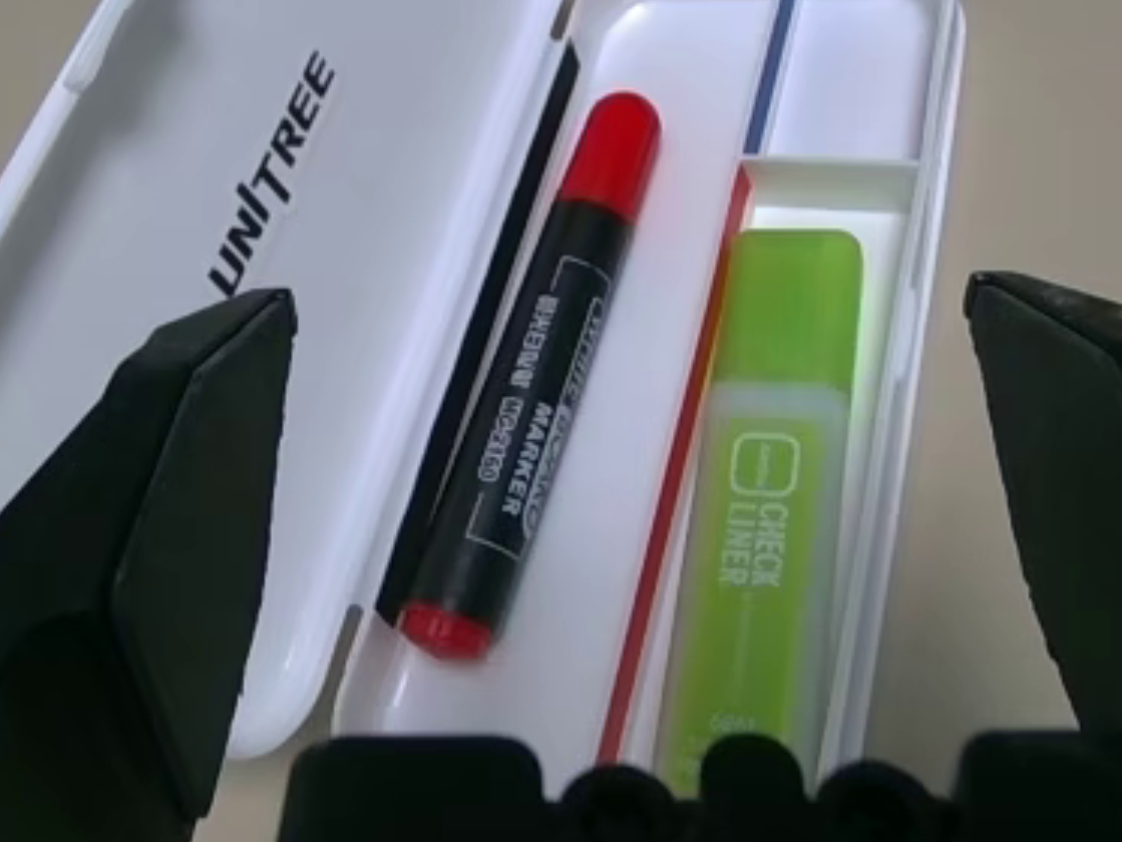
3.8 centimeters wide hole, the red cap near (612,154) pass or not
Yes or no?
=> Yes.
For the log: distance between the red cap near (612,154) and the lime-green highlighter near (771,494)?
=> 8.4 centimeters.
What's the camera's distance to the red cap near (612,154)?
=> 25.4 centimeters.
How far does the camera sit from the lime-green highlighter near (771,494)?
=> 20.4 centimeters.
